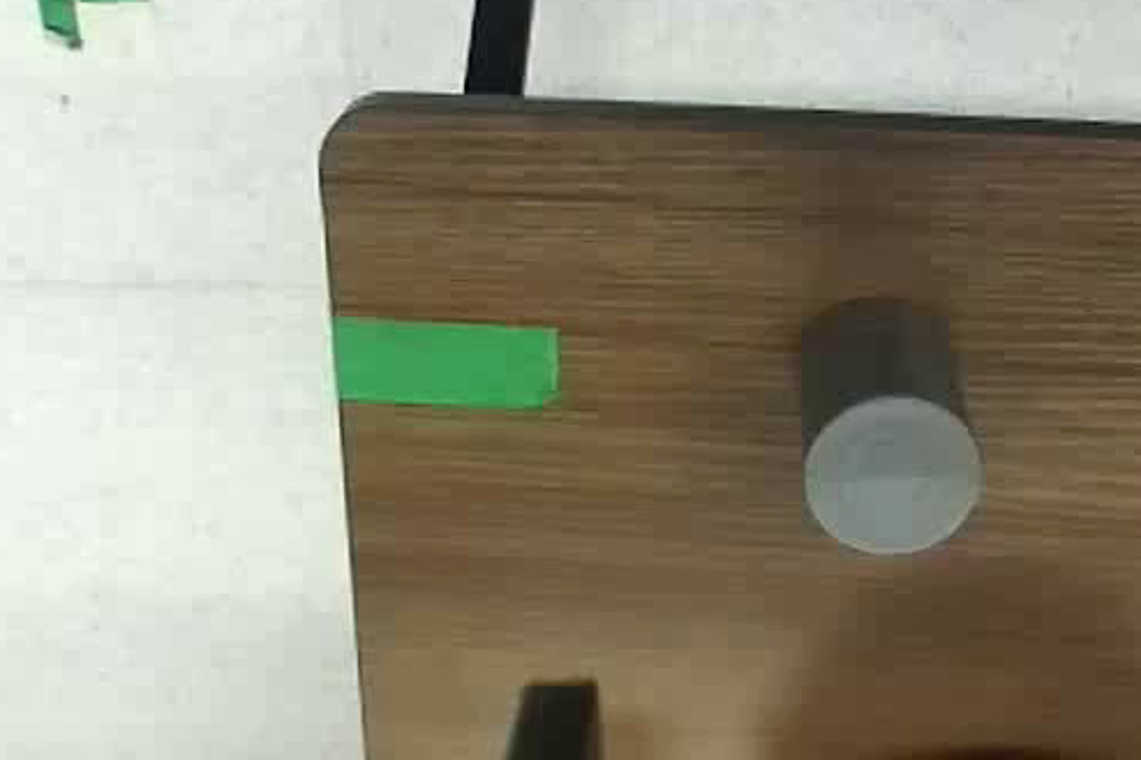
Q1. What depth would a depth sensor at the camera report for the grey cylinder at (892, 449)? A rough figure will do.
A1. 406 mm, roughly.

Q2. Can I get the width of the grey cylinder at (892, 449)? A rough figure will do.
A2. Somewhere near 39 mm.

